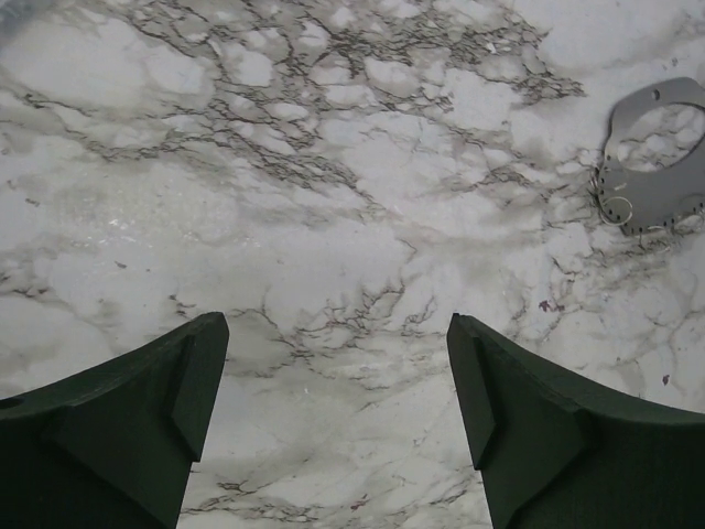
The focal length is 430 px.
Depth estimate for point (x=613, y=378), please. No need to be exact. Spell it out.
thirty-six centimetres
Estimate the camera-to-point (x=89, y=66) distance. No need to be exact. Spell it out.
twenty-three centimetres
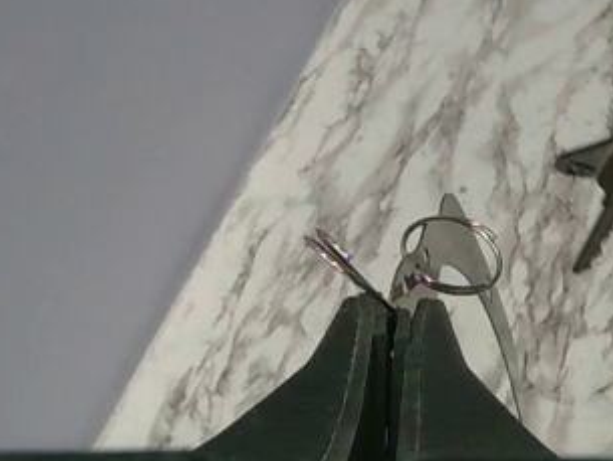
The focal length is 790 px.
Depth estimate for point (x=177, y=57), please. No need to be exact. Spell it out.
seventy-nine centimetres
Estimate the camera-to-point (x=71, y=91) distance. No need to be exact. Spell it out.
seventy-three centimetres
